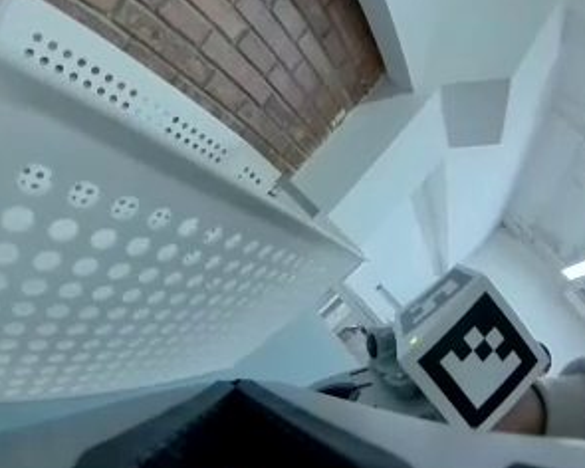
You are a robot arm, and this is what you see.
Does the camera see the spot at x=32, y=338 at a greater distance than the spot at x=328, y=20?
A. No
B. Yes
A. No
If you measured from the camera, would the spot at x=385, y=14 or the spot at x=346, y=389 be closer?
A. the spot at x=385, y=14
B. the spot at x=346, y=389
B. the spot at x=346, y=389
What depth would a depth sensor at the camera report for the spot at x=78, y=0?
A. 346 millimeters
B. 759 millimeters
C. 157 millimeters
A. 346 millimeters
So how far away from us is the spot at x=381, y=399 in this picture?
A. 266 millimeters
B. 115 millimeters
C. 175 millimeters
C. 175 millimeters
